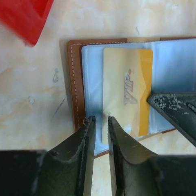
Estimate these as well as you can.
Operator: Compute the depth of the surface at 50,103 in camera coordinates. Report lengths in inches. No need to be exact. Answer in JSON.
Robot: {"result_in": 5}
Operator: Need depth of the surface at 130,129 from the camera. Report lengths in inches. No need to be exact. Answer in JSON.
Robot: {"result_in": 7}
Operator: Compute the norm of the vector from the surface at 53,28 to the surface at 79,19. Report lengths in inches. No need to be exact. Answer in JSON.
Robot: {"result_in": 1}
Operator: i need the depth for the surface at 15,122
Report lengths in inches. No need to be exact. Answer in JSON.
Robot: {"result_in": 5}
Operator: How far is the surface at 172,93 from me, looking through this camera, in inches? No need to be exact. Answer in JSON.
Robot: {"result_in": 6}
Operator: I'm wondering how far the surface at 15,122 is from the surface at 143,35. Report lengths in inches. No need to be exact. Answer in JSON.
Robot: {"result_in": 5}
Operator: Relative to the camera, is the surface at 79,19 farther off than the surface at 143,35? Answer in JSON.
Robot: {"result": false}
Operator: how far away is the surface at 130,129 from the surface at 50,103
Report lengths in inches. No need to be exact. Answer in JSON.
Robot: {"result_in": 3}
